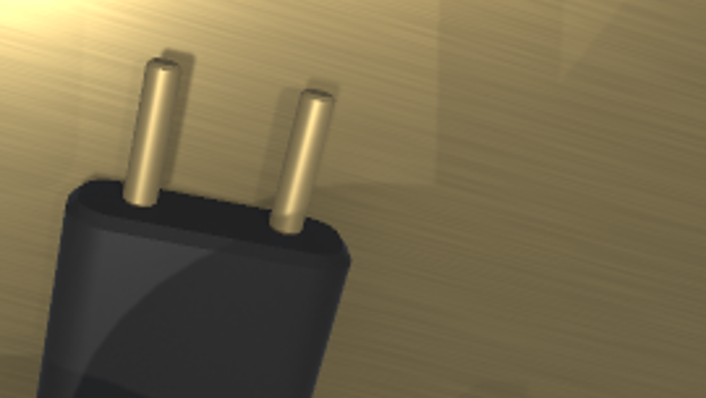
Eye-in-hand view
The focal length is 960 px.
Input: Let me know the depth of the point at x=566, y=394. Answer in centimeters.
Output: Close to 14.9 cm.
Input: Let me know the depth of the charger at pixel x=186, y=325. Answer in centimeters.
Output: Close to 11.8 cm.
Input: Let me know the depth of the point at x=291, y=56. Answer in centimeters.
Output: Close to 12.5 cm.
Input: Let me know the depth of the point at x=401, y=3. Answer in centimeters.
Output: Close to 12.5 cm.
